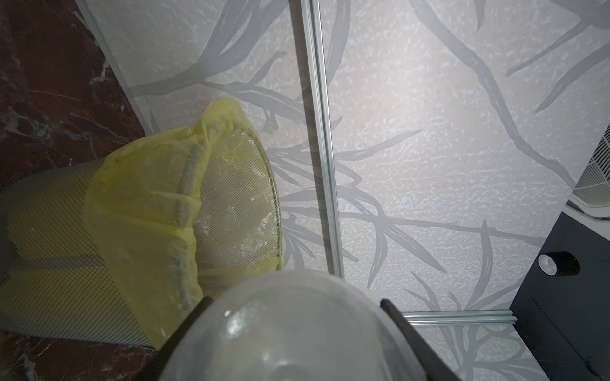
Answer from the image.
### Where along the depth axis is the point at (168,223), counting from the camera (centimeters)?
That's 14.6 centimeters.

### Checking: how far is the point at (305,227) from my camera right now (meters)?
Looks like 0.625 meters.

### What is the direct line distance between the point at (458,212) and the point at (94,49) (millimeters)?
841 millimeters or so.

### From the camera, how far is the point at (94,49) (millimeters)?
Depth: 374 millimeters.

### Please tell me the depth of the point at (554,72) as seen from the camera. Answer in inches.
Close to 15.3 inches.

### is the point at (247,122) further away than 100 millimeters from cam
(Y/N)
Y

